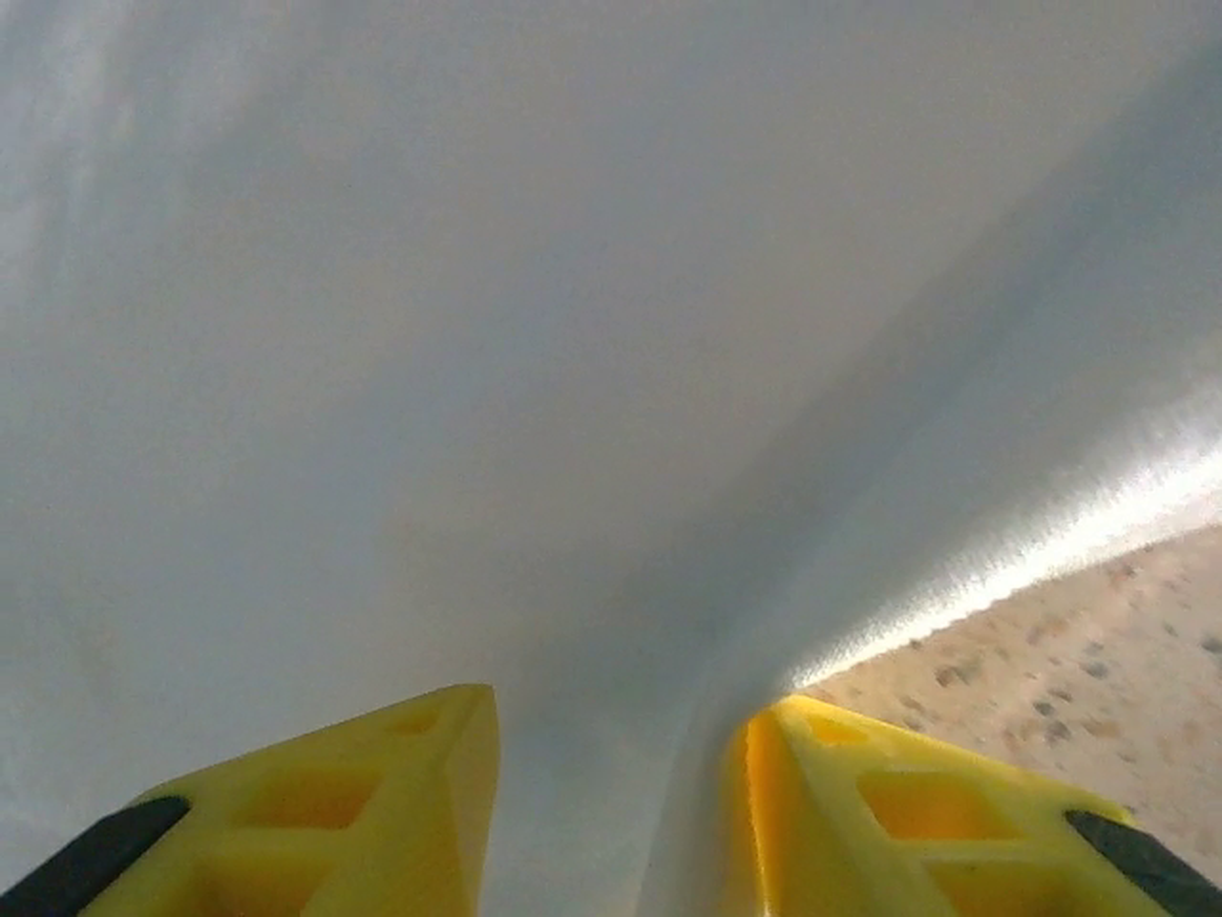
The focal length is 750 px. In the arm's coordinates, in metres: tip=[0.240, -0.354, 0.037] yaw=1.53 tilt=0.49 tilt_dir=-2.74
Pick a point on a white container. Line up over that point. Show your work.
White container: pixel (621, 363)
Going straight down, the gripper lands at: (655, 672)
Error right in the picture ≈ -0.005 m
Error up in the picture ≈ 0.048 m
Picture right, in the arm's axes = (cos(yaw), sin(yaw)) = (cos(1.53), sin(1.53)) = (0.041, 0.999)
Picture up, in the arm's axes = (-sin(yaw), cos(yaw)) = (-0.999, 0.041)
Move = error right * picture right + error up * picture up = -0.005 * (0.041, 0.999) + 0.048 * (-0.999, 0.041) = (-0.048, -0.003) m
New position = tip + move = (0.240, -0.354) + (-0.048, -0.003) = (0.192, -0.357) m
Length of the move = sqrt((-0.048)^2 + (-0.003)^2) = 0.048 m
Lined up before moving (within 0.02 m)? 0.048 >= 0.02, so no
